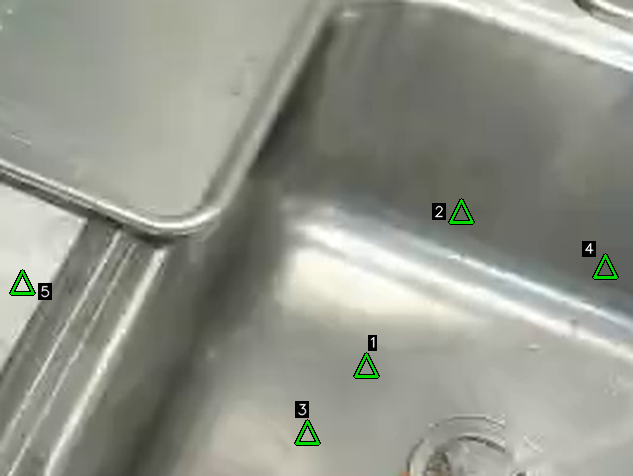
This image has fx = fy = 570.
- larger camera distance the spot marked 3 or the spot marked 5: spot marked 3
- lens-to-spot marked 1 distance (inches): 18.2
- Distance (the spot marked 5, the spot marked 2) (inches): 13.1
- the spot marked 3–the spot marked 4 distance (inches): 9.6
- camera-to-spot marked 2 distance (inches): 18.6
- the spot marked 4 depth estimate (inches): 18.6
